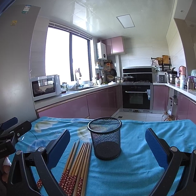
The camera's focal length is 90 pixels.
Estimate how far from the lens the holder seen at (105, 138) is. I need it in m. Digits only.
0.195
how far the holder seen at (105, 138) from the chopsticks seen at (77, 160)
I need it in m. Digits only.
0.111
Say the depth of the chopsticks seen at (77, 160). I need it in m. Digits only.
0.211
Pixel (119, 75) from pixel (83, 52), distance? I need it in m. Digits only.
1.303
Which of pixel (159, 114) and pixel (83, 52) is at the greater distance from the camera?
pixel (83, 52)
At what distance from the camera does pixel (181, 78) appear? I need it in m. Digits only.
1.088
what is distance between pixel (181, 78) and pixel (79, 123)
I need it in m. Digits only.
1.710
